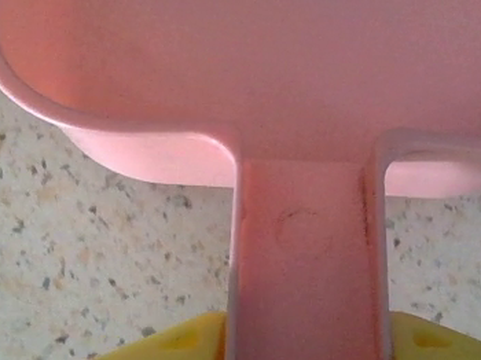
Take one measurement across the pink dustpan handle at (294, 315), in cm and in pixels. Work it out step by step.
Actual span: about 2.4 cm
Endpoints: (230, 315), (388, 315)
Span in the image = 388 - 230 = 158 px
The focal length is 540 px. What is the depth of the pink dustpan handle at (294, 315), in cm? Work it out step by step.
Distance = focal length * actual span / span in the image = 540 * 2.4 / 158 = 8.2 cm
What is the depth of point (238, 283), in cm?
8.6
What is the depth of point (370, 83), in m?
0.144
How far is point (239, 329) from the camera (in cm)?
8.2
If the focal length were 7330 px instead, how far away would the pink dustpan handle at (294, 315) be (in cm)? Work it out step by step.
Distance = focal length * actual span / span in the image = 7330 * 2.4 / 158 = 111.3 cm
